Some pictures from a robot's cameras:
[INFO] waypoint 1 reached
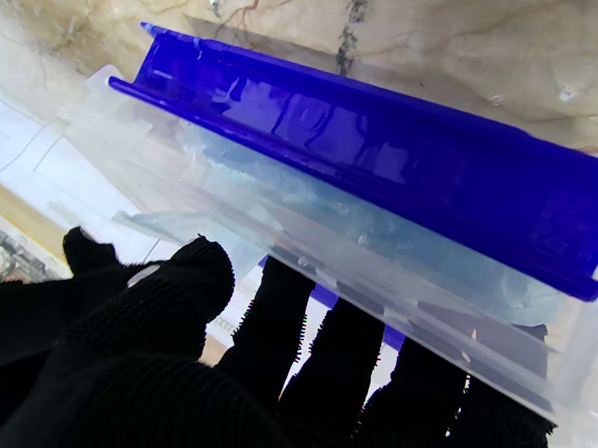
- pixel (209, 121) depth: 10 centimetres
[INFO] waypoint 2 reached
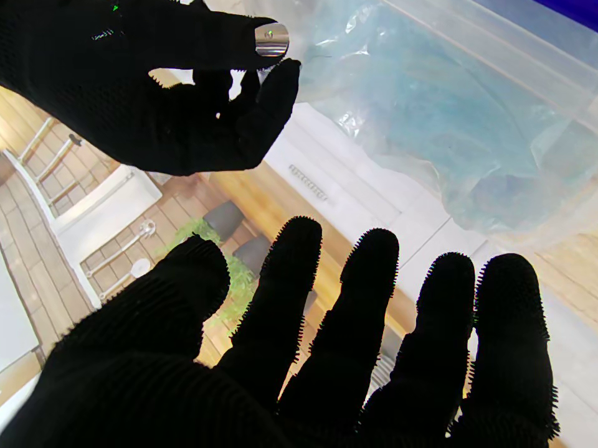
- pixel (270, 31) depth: 17 centimetres
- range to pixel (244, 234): 50 centimetres
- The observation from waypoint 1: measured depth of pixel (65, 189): 58 centimetres
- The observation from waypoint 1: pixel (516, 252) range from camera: 7 centimetres
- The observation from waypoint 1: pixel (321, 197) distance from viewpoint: 9 centimetres
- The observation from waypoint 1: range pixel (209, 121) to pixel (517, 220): 8 centimetres
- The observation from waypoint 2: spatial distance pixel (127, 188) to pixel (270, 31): 48 centimetres
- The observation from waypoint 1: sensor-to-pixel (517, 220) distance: 7 centimetres
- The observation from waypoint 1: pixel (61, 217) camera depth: 56 centimetres
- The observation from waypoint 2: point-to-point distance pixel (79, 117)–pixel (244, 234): 35 centimetres
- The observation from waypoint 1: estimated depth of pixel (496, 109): 10 centimetres
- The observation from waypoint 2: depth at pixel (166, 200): 55 centimetres
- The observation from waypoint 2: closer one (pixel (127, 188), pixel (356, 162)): Pixel (356, 162)
